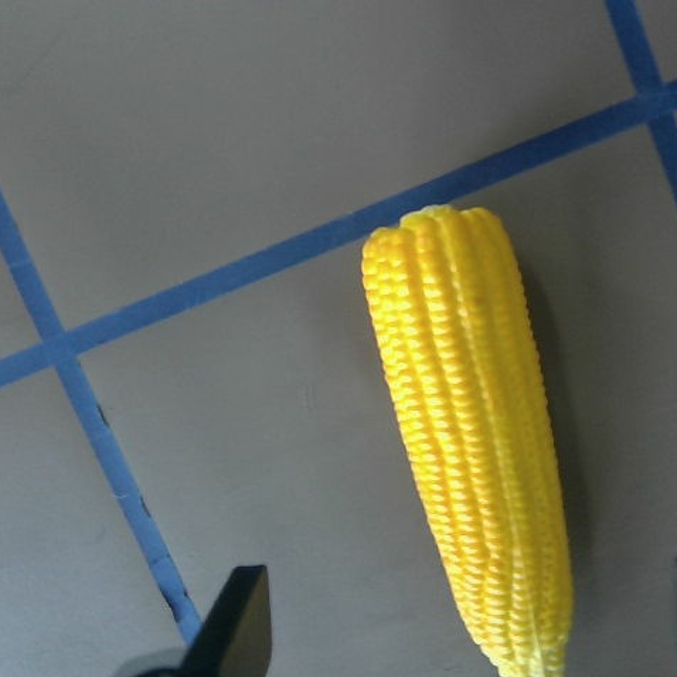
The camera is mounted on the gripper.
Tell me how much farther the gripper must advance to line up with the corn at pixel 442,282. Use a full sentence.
The forward offset of the corn at pixel 442,282 from the gripper's fingertips along the gripper's axis is 56 mm.
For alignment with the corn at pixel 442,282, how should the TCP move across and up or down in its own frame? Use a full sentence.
Aligning the claw with the corn at pixel 442,282 in the end effector's frame takes 3 mm left and 71 mm up.
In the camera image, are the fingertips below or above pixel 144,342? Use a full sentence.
In the camera image, the fingertips are below pixel 144,342.
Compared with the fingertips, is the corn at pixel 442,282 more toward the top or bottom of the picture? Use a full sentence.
The corn at pixel 442,282 is nearer the top of the picture than the fingertips.
